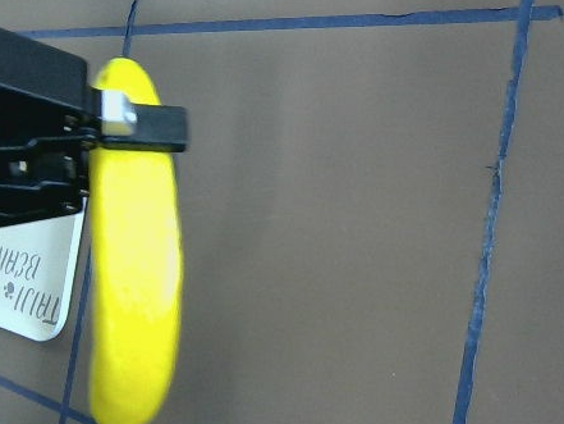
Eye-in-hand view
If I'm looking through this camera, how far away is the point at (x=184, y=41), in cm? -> The depth is 58.5 cm.
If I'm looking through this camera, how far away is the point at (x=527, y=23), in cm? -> The depth is 40.7 cm.
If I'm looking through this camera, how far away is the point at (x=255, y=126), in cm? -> The depth is 52.8 cm.
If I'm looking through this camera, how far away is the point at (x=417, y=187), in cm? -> The depth is 43.9 cm.
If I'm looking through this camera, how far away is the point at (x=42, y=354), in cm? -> The depth is 65.0 cm.
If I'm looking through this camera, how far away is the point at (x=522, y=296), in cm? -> The depth is 39.0 cm.
